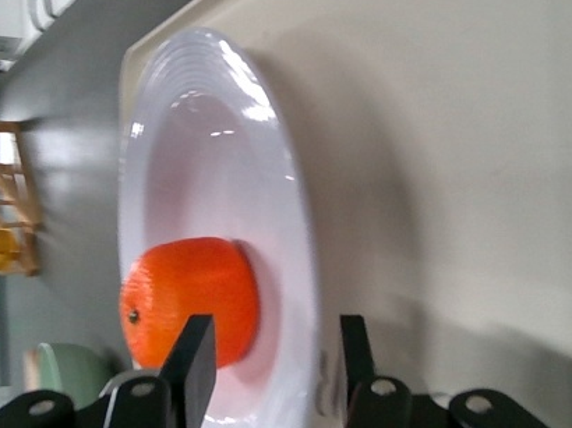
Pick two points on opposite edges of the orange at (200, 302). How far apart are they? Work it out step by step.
Actual span ≈ 6.8 cm
Endpoints: (120, 302), (260, 302)
Apparent span = 260 − 120 = 140 px
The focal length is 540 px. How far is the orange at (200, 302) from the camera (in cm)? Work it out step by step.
Depth = focal length × actual span ÷ apparent span = 540 × 6.8 ÷ 140 = 26.2 cm
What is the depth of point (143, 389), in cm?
11.7
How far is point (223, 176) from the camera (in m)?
0.295
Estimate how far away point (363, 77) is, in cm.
20.6
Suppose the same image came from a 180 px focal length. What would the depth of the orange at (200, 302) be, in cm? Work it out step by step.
Depth = focal length × actual span ÷ apparent span = 180 × 6.8 ÷ 140 = 8.7 cm
